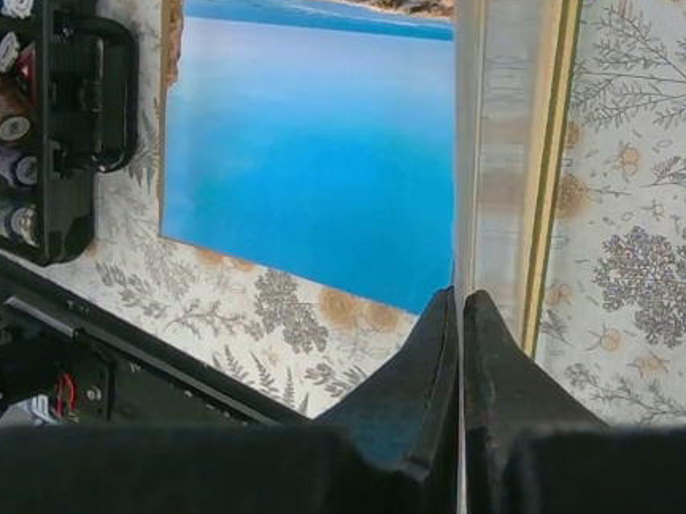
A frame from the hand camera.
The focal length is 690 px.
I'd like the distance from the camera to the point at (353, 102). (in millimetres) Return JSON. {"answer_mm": 507}
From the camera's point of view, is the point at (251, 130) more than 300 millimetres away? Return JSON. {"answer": true}
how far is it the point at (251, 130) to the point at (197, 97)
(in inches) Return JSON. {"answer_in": 2.6}
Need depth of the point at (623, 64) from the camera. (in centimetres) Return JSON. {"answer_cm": 38.5}
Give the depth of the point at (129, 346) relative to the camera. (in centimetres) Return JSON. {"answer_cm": 73.2}
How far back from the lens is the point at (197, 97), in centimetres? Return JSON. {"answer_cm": 60.4}
